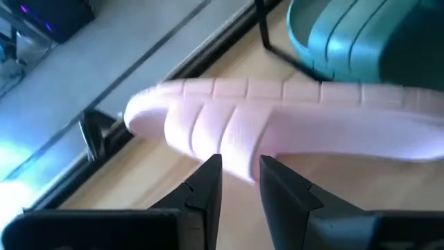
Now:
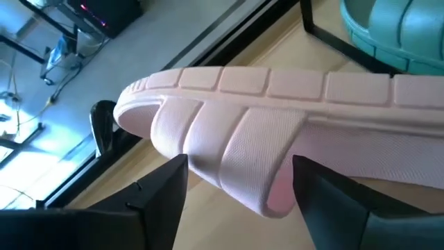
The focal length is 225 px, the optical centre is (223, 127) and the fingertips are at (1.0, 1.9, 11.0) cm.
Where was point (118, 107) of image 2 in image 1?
[130, 110]
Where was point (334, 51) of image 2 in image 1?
[286, 63]
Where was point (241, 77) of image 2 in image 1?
[229, 85]
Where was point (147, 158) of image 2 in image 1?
[136, 158]
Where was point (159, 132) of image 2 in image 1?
[173, 127]
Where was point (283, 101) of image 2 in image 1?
[258, 100]
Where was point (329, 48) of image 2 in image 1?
[283, 60]
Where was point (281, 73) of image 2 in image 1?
[255, 82]
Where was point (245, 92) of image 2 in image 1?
[233, 95]
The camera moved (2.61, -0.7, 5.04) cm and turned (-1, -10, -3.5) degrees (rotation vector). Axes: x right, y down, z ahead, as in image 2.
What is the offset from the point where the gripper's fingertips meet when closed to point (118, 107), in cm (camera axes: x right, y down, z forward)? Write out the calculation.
Match in image 1: (130, 110)
Lens distortion: small
Corrected for the turn = (130, 110) rotated by (1, 10, 3.5) degrees = (174, 103)
Disparity in x = 174 − 118 = 56 px
Pixels from centre = 174 − 223 = -49 px
Depth = (focal length × move right − pixels from centre × move ahead) ÷ disparity = (225 × 2.61 − (-49) × 5.04) ÷ 56 = (587.25 − (-246.96)) ÷ 56 = 834.21 ÷ 56 = 14.9 cm
Right of the camera = (x − centre x) × depth ÷ focal length = (118 − 223) × 14.9 ÷ 225 = -7.0 cm
Down from the camera = (y − centre y) × depth ÷ focal length = (107 − 127) × 14.9 ÷ 225 = -1.3 cm
Offset = (right, down, depth) − fingertips = (-7.0, -1.3, 14.9) − (1.0, 1.9, 11.0) = (-8.0, -3.2, 3.9) cm
Between the fingers? no
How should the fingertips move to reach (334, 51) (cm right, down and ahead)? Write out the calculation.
Match in image 1: (286, 63)
Lens distortion: small
Corrected for the turn = (286, 63) rotated by (1, 10, 3.5) degrees = (336, 60)
Disparity in y = 60 − 51 = 9 px, too small to triangulate
Depth ≈ 20.4 cm
Right of the camera = (x − centre x) × depth ÷ focal length = (334 − 223) × 20.4 ÷ 225 = 10.1 cm
Down from the camera = (y − centre y) × depth ÷ focal length = (51 − 127) × 20.4 ÷ 225 = -6.9 cm
Offset = (right, down, depth) − fingertips = (10.1, -6.9, 20.4) − (1.0, 1.9, 11.0) = (9.1, -8.8, 9.4) cm
Between the fingers? no
